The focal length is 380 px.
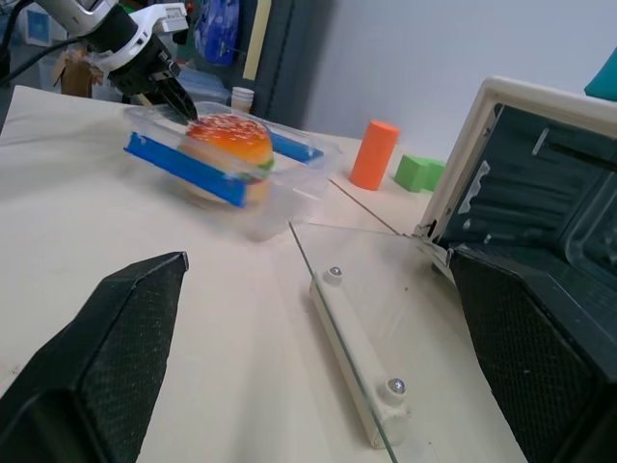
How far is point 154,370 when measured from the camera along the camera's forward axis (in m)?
0.079

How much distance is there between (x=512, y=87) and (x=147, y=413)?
32.6cm

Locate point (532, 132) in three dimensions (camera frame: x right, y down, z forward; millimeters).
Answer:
(204, -87, 338)

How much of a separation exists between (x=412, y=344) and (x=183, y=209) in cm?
24.1

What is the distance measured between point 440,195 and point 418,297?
0.329ft

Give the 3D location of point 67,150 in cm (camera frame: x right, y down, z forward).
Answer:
(-25.9, -8.7, 41.8)

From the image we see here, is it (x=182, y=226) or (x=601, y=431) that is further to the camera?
(x=182, y=226)

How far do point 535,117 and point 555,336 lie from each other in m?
0.331

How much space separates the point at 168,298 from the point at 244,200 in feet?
0.848

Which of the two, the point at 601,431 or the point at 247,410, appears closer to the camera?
the point at 601,431

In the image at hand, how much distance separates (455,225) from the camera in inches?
14.52

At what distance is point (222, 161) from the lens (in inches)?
13.02

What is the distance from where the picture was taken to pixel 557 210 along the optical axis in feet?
1.314

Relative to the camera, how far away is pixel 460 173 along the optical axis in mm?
345

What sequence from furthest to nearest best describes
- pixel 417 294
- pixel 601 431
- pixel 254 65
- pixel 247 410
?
pixel 254 65
pixel 417 294
pixel 247 410
pixel 601 431

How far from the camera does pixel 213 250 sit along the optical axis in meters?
0.324

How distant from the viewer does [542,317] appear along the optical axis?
0.217ft

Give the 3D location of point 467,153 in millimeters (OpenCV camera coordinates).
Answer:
(146, -68, 339)

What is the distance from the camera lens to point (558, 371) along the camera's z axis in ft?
0.204

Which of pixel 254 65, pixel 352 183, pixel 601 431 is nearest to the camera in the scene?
pixel 601 431

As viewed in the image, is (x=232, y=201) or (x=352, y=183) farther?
(x=352, y=183)

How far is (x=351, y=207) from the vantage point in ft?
1.608

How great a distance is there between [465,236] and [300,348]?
22.3 centimetres
